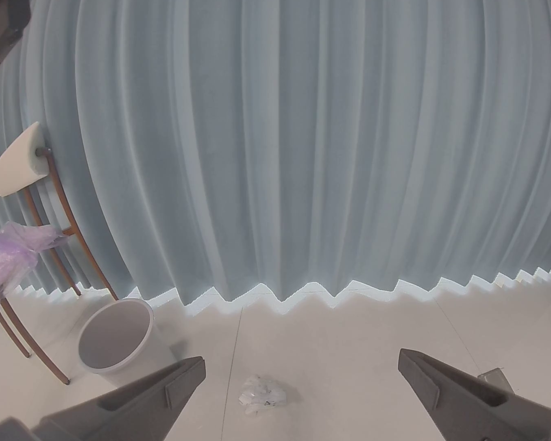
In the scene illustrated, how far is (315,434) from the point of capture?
1.107 feet

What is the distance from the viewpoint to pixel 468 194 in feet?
1.675

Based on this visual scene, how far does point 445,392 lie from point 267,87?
21.91 inches

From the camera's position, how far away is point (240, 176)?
1.994ft

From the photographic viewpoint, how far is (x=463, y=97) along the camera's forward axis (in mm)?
403

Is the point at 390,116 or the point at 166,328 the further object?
the point at 166,328

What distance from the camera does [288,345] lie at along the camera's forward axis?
0.594m

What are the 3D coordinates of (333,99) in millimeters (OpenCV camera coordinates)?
(134, -305, 486)

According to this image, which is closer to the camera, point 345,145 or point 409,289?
point 345,145

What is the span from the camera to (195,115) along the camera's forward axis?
492mm

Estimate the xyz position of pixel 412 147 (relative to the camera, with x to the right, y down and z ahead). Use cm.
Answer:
(35.9, -21.0, 49.0)

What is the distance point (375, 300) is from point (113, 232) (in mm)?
997

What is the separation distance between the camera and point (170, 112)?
1.838 ft

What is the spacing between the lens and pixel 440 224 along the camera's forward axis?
1.873 ft

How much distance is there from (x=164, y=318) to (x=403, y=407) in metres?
0.863

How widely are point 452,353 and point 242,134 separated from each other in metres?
0.934

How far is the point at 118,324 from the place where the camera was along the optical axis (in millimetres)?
491

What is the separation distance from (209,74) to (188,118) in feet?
0.392

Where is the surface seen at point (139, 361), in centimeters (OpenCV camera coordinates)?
(-30.8, 28.6, 35.6)

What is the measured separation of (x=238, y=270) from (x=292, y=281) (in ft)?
0.645

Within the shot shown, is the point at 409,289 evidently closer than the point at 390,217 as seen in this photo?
No
